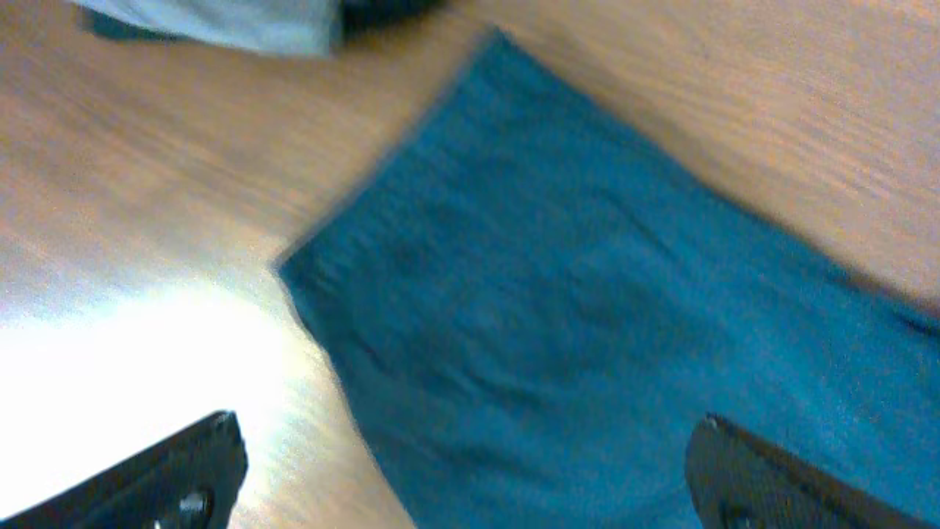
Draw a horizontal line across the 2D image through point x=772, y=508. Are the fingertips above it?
yep
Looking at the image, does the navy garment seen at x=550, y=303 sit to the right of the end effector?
yep
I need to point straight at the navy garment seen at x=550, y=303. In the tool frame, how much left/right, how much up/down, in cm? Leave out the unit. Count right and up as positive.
5.0, -7.3
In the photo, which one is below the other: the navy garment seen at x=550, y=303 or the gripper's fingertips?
the gripper's fingertips
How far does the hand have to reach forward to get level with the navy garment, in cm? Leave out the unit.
18.5
